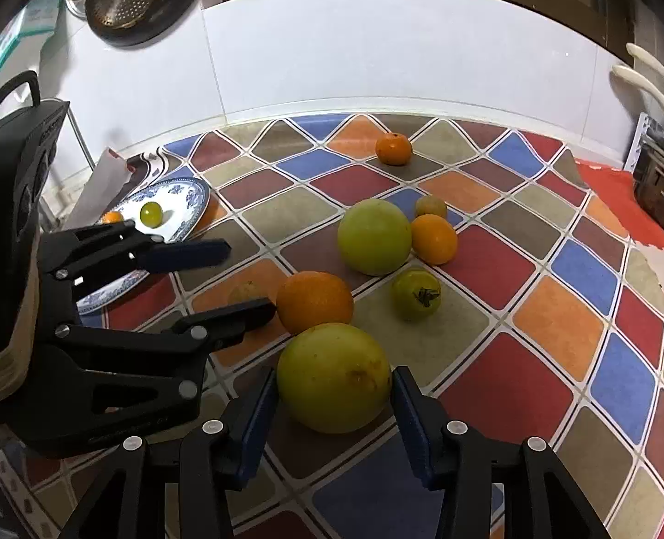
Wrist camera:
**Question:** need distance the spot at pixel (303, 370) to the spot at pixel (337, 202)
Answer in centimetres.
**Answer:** Close to 19.0 cm.

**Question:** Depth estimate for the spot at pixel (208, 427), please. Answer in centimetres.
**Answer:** 6.7 cm.

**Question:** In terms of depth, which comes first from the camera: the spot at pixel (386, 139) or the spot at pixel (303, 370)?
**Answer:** The spot at pixel (303, 370) is nearer.

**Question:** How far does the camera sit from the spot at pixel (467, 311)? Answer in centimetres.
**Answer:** 16.3 cm or so.

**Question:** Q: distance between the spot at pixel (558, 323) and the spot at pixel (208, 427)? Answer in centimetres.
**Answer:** Around 20.9 cm.

